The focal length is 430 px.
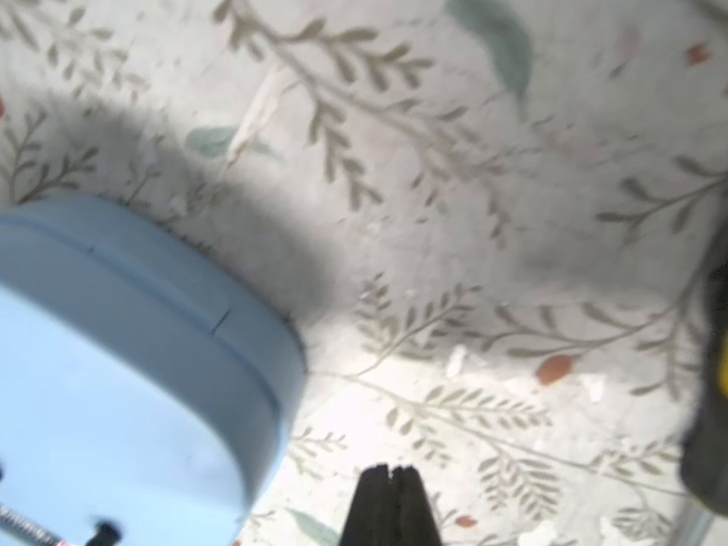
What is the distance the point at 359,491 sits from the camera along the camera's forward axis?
0.286ft

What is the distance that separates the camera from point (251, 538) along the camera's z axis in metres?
0.163

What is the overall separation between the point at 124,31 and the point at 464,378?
0.116 m

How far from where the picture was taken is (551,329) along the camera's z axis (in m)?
0.108

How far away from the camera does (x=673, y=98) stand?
0.082 metres

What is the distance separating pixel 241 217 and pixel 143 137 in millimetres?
29

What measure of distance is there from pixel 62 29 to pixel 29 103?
2.1cm

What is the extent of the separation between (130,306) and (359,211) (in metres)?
0.053

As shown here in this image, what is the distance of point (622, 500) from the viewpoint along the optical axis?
126mm

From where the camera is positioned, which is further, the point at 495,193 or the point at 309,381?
the point at 309,381

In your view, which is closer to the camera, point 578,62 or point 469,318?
point 578,62

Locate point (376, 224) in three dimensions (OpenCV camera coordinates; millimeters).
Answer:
(3, -12, 106)

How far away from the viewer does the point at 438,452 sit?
0.132 metres

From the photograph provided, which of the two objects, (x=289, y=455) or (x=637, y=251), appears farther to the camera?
(x=289, y=455)

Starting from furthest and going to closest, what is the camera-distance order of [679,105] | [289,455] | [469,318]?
1. [289,455]
2. [469,318]
3. [679,105]

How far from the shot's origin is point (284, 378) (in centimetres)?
11.0

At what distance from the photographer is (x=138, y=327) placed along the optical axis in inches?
3.53

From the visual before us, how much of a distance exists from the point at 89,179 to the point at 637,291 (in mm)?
142

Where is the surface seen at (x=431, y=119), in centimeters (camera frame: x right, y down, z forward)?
(1.6, -3.2, 9.4)

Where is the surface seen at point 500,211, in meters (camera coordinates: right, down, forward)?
(0.033, -0.014, 0.099)

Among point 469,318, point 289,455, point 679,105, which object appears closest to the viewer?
point 679,105

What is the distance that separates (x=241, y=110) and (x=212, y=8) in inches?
0.80

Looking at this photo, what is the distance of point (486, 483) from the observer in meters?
0.133
